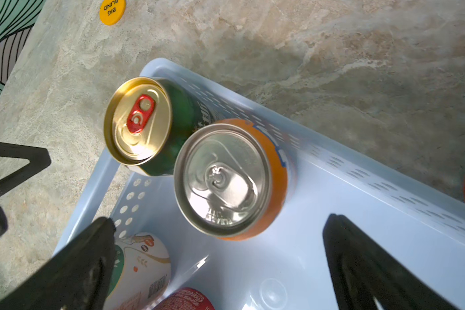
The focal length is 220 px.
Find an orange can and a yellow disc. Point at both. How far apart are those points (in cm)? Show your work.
Orange can: at (232, 177), depth ≈ 11.3 cm
Yellow disc: at (112, 6), depth ≈ 36.2 cm
Offset across the image ≈ 27.5 cm
Depth offset = 36.2 - 11.3 = 24.9 cm
Total distance = √(offset across the image² + depth offset²) = √(27.5² + 24.9²) = 37.1 cm
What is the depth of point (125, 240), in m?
0.21
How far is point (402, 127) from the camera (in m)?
0.18
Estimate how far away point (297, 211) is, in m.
0.20
